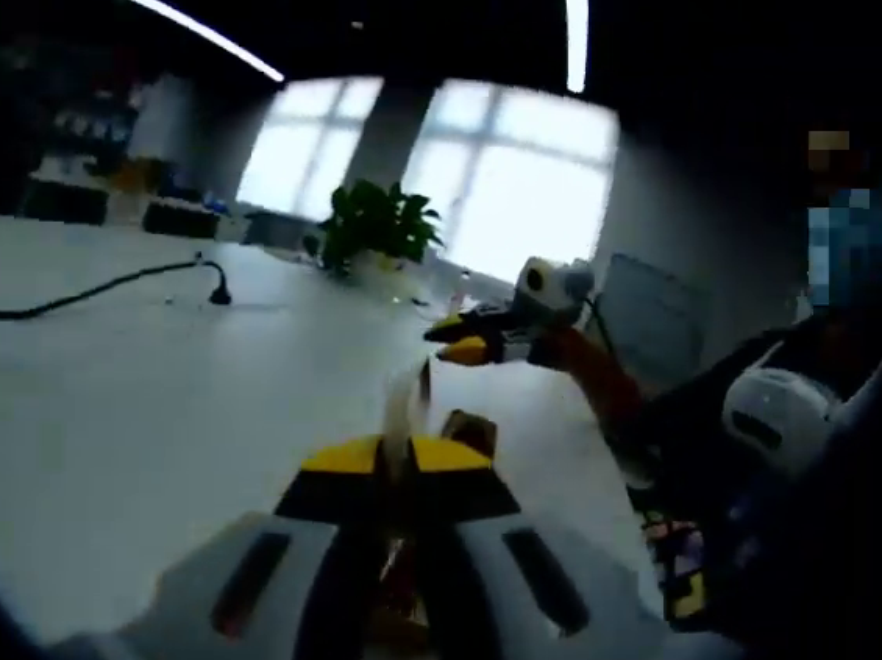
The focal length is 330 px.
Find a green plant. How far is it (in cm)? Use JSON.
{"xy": [376, 219], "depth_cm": 102.9}
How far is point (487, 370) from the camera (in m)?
0.568
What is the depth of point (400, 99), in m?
2.789
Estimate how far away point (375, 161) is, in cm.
288.7
